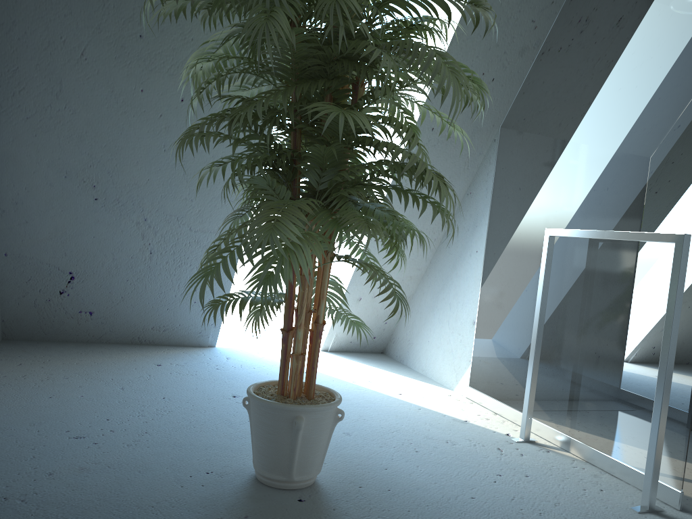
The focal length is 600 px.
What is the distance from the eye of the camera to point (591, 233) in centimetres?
216

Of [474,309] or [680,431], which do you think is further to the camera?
[474,309]

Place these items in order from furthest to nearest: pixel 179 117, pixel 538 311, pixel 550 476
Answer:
1. pixel 179 117
2. pixel 538 311
3. pixel 550 476

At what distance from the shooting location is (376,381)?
315 cm

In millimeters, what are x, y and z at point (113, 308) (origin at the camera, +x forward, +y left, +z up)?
(3190, 1239, -261)

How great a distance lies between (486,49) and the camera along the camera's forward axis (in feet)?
8.78

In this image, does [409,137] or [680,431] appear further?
[680,431]

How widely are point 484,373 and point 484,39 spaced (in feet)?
5.06

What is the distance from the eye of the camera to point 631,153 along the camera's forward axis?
2.19 m

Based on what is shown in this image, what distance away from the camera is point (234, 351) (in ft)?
11.5

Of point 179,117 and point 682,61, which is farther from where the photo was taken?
point 179,117

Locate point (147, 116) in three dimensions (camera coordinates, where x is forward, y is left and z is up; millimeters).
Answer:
(2530, 837, 603)

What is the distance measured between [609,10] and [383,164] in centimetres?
143

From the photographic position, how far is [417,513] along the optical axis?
1.66 meters

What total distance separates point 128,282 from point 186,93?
1.10 m

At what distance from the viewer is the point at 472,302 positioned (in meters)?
3.05

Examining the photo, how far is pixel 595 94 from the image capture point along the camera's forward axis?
7.82 ft

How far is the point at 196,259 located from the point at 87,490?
1.64 meters

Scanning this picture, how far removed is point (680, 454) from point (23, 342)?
3.02m

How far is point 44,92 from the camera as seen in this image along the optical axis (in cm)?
237

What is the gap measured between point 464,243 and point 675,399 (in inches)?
55.7

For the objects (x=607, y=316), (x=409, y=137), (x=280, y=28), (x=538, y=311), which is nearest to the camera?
(x=280, y=28)

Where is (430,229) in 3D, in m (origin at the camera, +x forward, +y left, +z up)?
(3.32, -0.47, 0.17)
